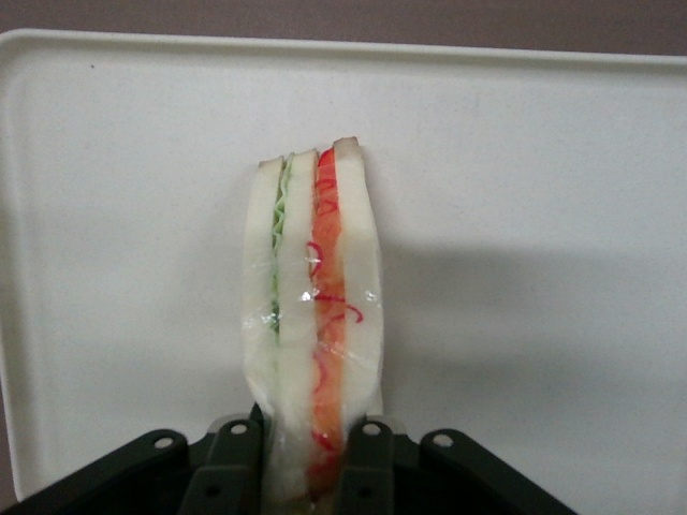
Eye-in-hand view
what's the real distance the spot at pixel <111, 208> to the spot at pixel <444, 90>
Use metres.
Just about 0.170 meters.
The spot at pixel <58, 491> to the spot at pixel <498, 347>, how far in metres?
It's about 0.184 meters.
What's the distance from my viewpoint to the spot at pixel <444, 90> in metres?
Roughly 0.188 meters from the viewpoint.
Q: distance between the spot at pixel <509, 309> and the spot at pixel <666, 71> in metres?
Looks like 0.124 meters.
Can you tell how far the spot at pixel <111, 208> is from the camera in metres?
Around 0.206 meters.
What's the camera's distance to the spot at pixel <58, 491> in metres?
The depth is 0.093 meters.
